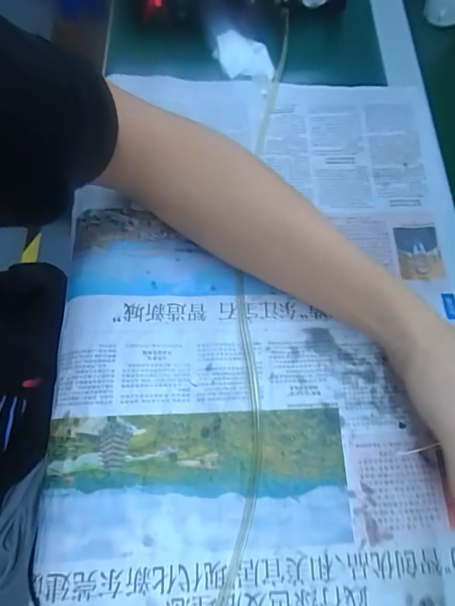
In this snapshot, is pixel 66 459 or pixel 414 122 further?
pixel 414 122

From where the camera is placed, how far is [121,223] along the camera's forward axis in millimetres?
361

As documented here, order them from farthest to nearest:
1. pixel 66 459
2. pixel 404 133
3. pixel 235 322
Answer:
pixel 404 133, pixel 235 322, pixel 66 459

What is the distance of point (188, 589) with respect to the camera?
0.763 ft

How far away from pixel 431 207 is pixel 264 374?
0.770ft

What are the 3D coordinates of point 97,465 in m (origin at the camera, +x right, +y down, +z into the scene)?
(-0.090, 0.114, 0.268)

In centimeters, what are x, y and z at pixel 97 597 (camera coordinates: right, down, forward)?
(-8.2, 18.5, 23.1)

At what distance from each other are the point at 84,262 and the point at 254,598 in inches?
11.19

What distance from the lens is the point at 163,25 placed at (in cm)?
49.2

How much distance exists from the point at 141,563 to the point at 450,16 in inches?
26.35

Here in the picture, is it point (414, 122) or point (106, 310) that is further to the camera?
point (414, 122)

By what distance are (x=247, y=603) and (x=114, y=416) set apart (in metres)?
0.155

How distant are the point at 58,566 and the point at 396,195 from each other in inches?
15.93

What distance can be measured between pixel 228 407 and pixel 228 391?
0.012 meters

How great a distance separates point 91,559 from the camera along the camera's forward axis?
241mm

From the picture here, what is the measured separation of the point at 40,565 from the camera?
0.242 meters

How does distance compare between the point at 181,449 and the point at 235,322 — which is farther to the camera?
the point at 235,322

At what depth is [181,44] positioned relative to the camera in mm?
502

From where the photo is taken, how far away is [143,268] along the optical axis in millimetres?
340

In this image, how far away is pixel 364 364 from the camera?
11.76 inches

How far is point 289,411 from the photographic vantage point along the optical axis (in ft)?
0.931

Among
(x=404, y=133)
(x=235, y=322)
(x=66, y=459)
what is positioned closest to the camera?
(x=66, y=459)

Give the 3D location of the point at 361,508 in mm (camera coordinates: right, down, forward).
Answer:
(93, 144, 250)
